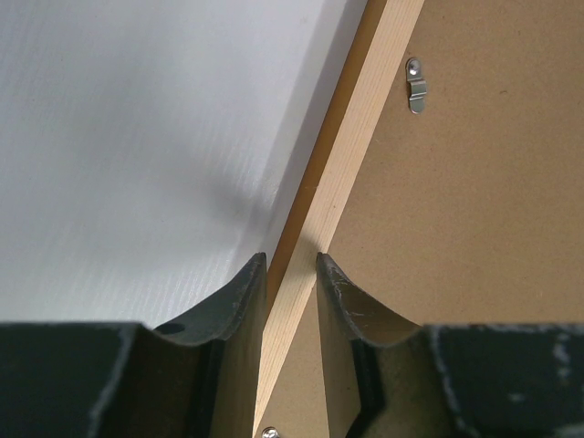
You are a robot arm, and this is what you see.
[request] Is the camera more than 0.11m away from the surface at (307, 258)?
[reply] yes
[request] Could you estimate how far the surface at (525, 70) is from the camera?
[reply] 0.176m
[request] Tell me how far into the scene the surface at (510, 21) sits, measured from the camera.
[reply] 0.165m
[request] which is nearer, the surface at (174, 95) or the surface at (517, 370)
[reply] the surface at (517, 370)
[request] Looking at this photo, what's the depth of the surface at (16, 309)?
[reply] 0.133m
